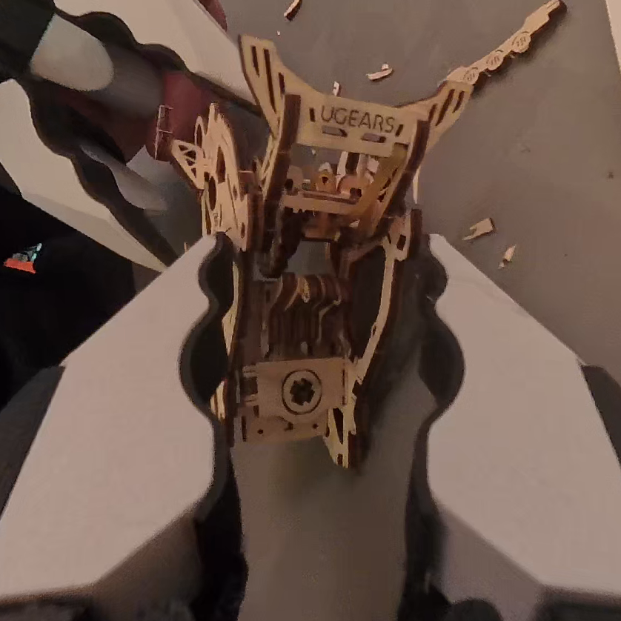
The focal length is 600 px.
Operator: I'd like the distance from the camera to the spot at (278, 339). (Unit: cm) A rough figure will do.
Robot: 17 centimetres, roughly.
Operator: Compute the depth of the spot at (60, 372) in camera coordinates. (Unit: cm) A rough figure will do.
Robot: The camera is 9 centimetres from the spot at (60, 372).
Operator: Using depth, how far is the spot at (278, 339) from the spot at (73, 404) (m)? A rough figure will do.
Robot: Just about 0.09 metres.
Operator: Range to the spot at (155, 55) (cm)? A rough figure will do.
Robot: About 18 centimetres from the camera.
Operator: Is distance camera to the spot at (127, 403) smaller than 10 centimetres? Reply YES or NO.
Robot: YES.
